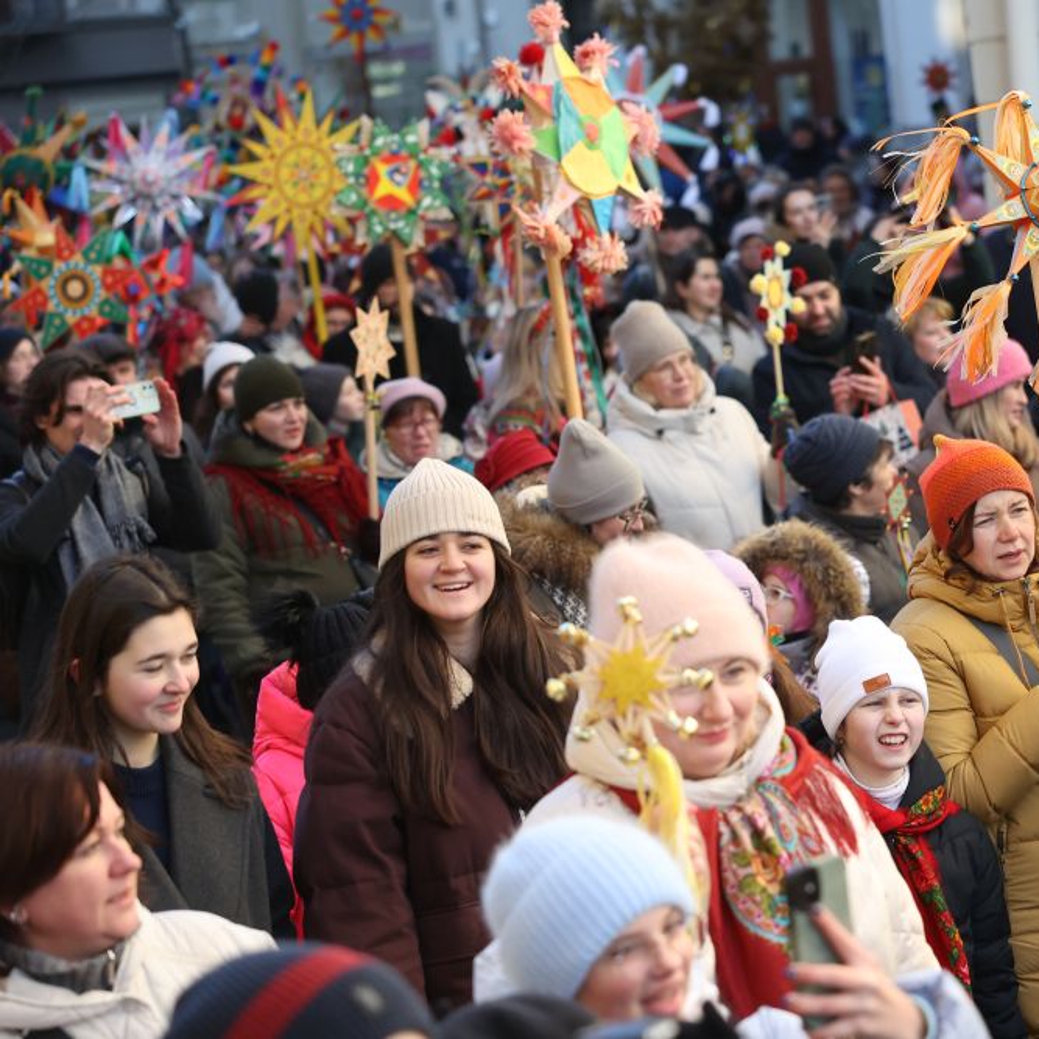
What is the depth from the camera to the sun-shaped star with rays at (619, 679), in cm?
682.8
